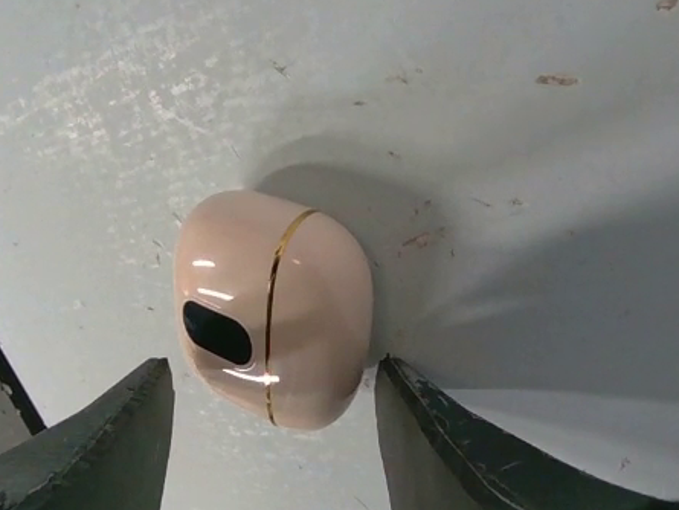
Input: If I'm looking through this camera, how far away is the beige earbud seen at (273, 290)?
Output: 5.0 in.
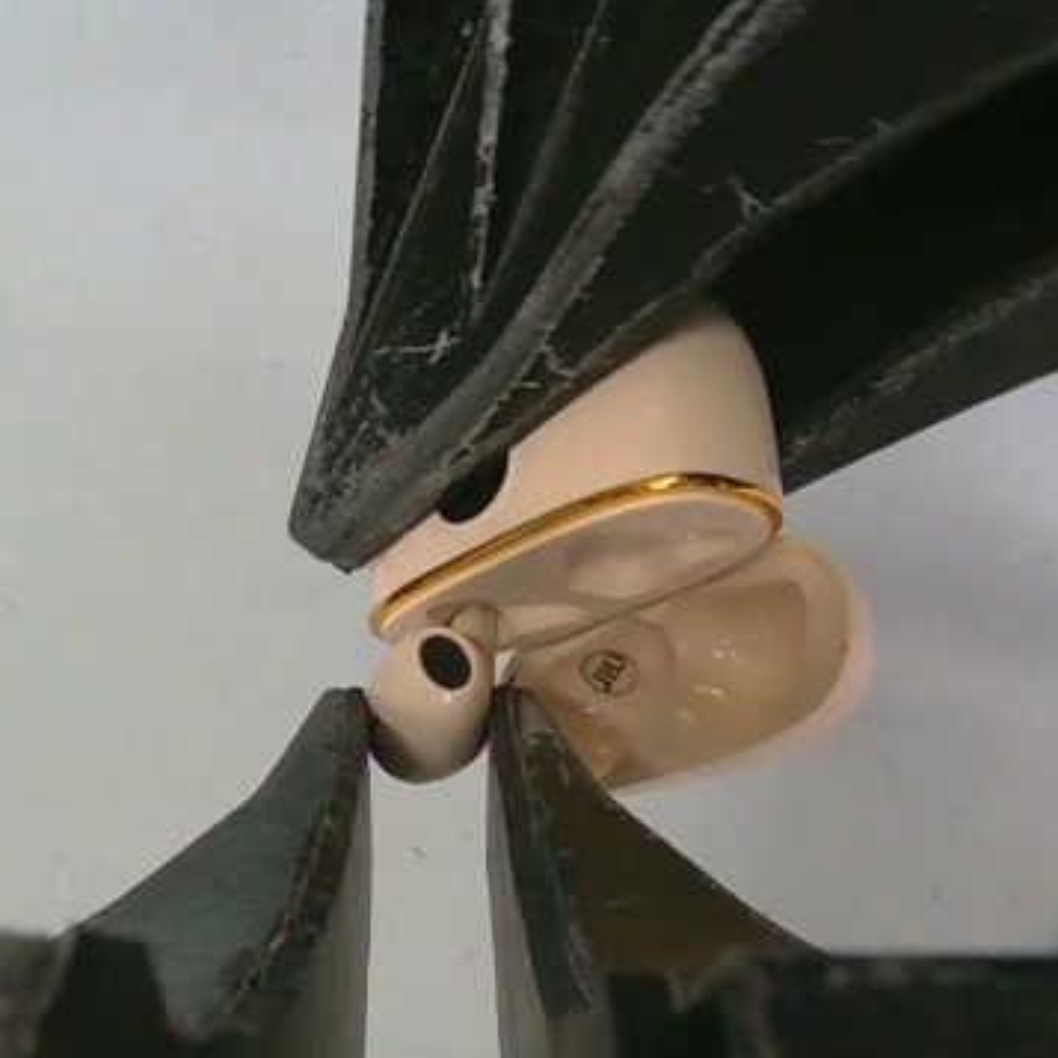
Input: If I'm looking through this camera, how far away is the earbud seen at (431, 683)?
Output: 5.4 in.
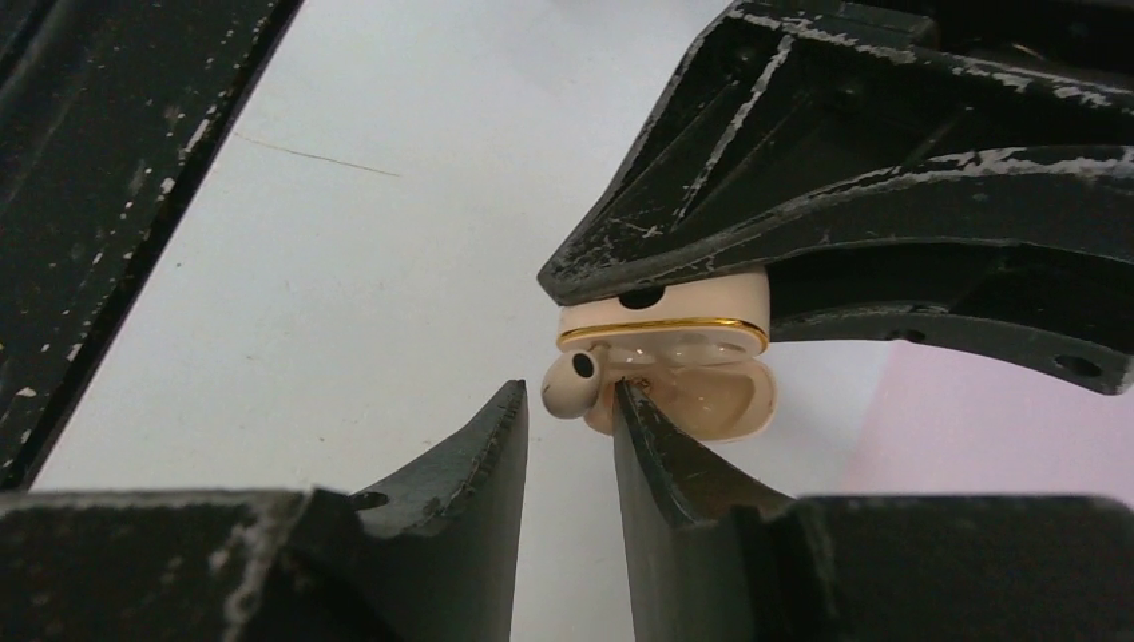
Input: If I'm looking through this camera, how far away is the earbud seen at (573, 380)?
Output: 5.5 in.
